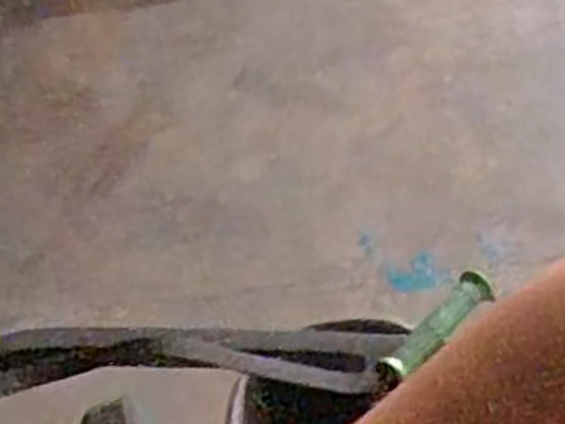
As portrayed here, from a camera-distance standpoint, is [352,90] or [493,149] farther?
[352,90]

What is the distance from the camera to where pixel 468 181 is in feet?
5.693

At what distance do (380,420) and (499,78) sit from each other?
169.1 cm

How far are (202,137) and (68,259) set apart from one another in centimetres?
36.4

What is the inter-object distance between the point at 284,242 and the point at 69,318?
373mm

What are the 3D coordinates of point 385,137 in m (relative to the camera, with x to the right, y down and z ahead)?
(0.197, -0.142, 1.863)

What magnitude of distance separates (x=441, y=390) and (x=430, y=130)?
5.120 ft

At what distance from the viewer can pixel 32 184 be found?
174.3 centimetres

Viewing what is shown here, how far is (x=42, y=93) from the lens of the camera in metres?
1.912

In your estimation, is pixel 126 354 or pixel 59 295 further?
pixel 59 295

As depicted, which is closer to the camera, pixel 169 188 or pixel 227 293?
pixel 227 293

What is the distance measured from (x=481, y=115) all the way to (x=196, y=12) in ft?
2.198

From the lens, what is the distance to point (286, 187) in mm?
1785

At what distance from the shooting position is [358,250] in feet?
5.439

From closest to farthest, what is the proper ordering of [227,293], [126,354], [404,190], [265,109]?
[126,354] → [227,293] → [404,190] → [265,109]

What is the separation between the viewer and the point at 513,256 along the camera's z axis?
5.240 feet

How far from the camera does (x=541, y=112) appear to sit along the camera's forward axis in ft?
6.131

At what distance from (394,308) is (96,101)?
745 millimetres

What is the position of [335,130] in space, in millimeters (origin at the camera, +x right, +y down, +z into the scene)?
(103, -158, 1885)

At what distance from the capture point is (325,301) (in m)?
1.582

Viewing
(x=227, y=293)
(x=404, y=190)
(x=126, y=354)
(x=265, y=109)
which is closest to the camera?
(x=126, y=354)

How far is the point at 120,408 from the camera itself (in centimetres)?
53.9

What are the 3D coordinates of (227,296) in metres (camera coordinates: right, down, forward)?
(-0.087, 0.135, 1.566)
